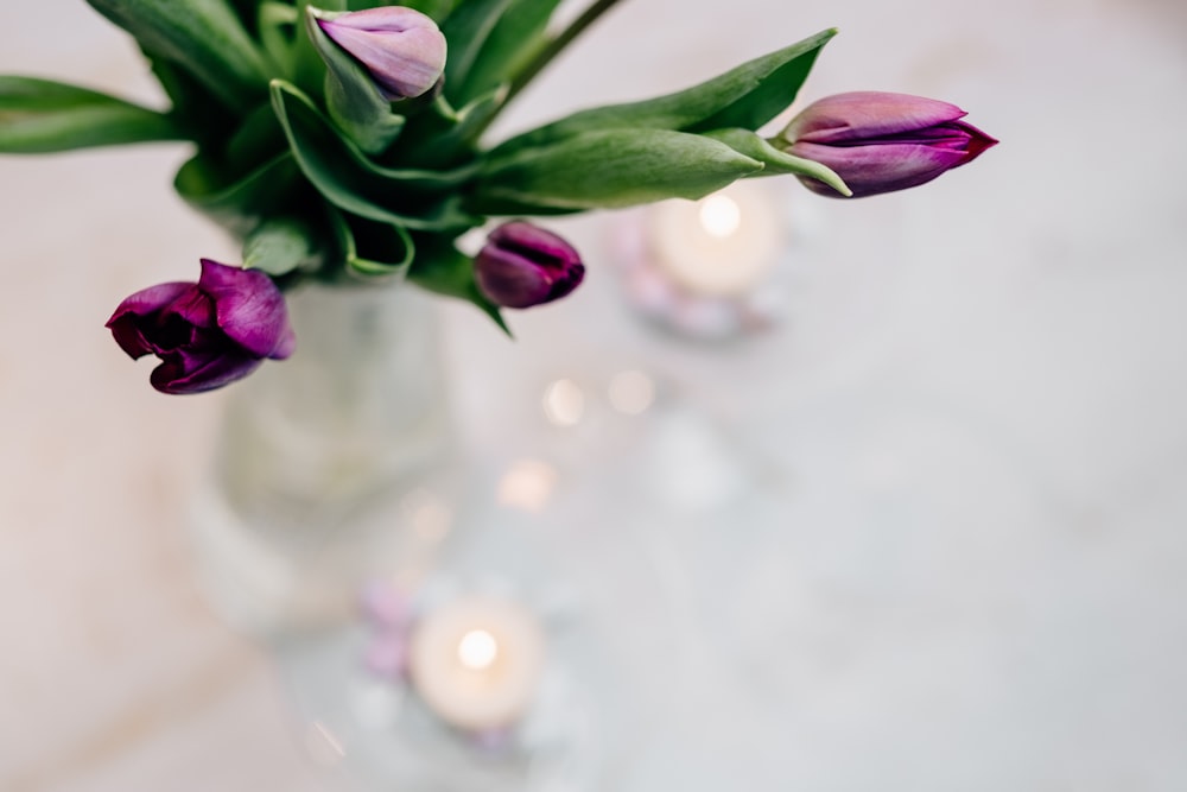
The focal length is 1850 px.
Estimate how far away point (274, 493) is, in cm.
63.4
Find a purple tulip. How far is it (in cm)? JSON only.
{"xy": [882, 141], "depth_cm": 39.0}
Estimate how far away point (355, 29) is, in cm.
37.1
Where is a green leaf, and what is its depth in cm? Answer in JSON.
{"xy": [700, 101], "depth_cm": 42.7}
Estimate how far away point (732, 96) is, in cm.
42.1
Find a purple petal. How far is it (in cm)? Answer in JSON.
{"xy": [867, 116], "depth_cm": 39.1}
